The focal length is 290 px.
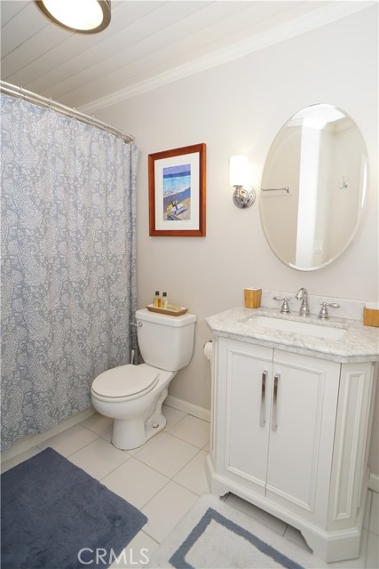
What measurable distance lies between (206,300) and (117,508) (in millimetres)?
1258

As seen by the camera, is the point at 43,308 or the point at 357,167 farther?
the point at 43,308

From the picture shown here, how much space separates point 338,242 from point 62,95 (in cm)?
241

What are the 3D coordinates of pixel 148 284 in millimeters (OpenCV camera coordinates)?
(-334, 4, 2373)

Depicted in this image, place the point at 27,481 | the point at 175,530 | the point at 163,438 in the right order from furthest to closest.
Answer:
1. the point at 163,438
2. the point at 27,481
3. the point at 175,530

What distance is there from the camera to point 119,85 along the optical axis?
2.19 metres

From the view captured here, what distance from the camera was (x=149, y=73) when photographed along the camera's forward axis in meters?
2.01

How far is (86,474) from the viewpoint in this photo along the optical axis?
64.2 inches

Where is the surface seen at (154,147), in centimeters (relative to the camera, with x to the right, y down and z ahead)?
(-26, -102, 217)

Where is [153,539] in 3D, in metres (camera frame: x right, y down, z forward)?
(-0.16, 1.12, 1.28)

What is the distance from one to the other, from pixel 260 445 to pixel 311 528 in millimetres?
360

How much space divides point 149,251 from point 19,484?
165 cm

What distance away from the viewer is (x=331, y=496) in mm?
1178

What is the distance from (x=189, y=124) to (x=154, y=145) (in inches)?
12.9

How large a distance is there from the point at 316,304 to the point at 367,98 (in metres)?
1.04

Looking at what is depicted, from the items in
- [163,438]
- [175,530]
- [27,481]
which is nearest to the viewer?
[175,530]

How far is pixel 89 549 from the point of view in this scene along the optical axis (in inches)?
48.8

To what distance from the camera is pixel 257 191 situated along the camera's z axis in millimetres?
1748

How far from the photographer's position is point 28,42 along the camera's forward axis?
68.3 inches

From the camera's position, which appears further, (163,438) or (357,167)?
(163,438)

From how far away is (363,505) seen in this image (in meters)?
1.37

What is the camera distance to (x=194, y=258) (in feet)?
6.77

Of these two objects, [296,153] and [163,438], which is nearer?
[296,153]
